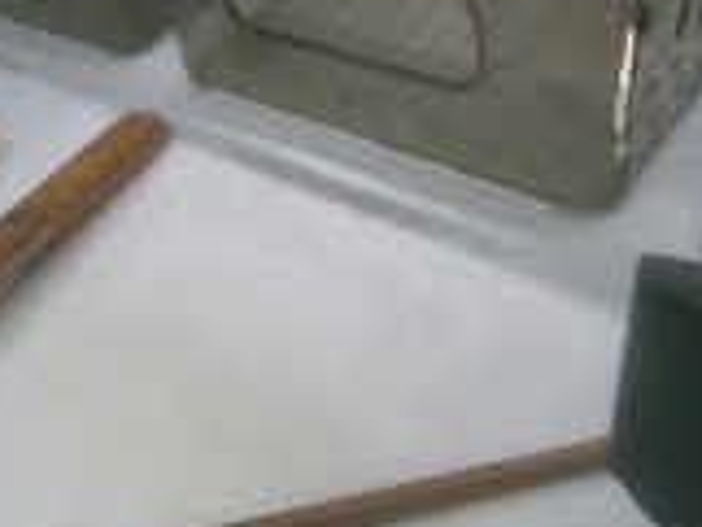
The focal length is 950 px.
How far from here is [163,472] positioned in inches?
8.58

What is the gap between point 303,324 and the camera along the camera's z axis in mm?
244

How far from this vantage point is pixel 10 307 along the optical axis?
0.849ft

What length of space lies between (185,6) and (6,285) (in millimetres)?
104

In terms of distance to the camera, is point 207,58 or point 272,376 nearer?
point 272,376

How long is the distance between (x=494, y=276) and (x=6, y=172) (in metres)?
0.161

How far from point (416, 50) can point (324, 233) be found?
55mm

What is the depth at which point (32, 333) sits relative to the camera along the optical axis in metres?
0.251

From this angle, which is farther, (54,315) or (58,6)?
(58,6)

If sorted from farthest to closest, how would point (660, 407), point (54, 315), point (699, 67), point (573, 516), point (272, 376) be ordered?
point (699, 67) > point (54, 315) > point (272, 376) > point (573, 516) > point (660, 407)

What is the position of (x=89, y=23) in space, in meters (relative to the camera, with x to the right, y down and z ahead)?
(-0.096, -0.088, 0.336)

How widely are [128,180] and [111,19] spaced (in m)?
0.073

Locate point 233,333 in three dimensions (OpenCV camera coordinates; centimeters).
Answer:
(-3.1, 1.8, 24.5)

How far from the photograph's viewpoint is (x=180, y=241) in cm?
26.9

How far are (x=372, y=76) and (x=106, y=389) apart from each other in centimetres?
11.2

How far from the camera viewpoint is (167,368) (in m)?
0.238

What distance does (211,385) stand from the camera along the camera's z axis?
23.4 centimetres

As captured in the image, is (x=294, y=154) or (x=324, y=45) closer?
(x=324, y=45)

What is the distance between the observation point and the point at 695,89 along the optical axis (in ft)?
0.912

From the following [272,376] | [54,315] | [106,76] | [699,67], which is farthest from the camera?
[106,76]

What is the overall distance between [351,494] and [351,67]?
12.0cm

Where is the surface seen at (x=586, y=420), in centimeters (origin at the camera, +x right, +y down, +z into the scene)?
(5.0, 3.4, 21.8)

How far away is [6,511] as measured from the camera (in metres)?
0.214
